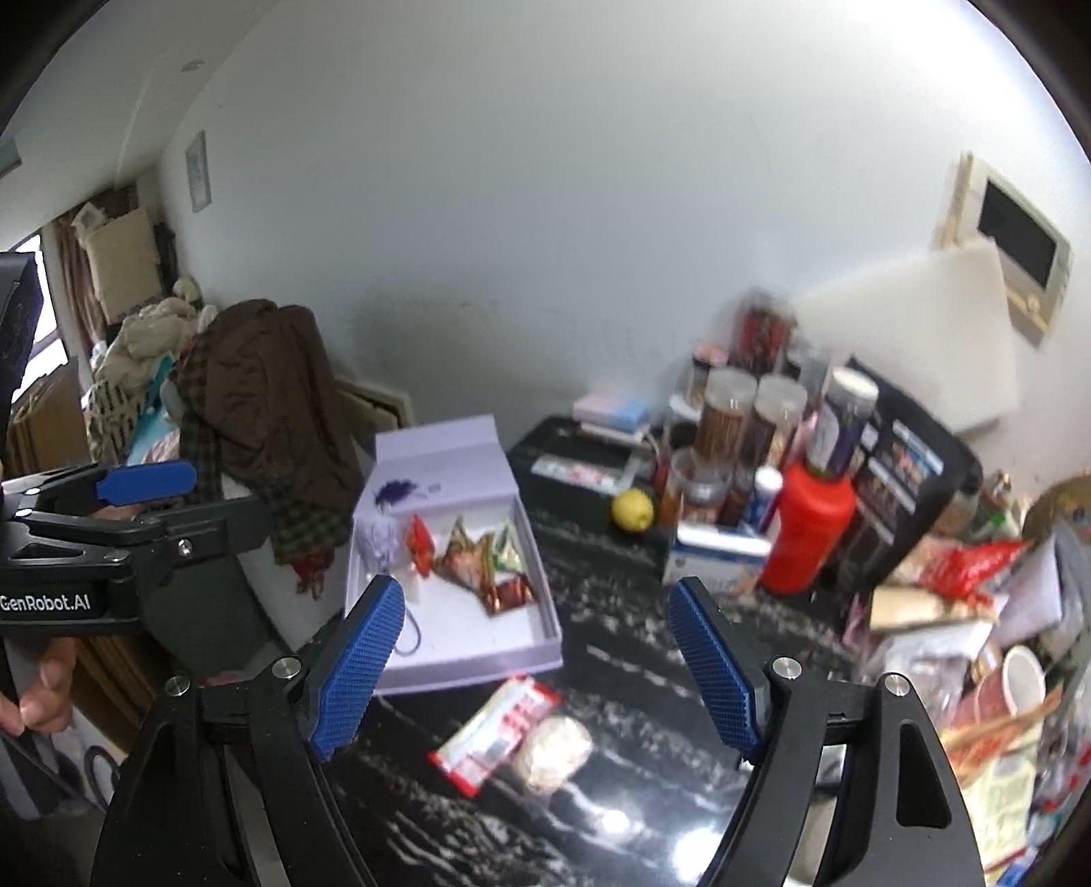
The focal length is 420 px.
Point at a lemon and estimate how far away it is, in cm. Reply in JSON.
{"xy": [631, 510], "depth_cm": 52.6}
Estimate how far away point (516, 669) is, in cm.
39.5
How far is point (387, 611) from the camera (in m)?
0.105
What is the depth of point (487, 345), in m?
0.805
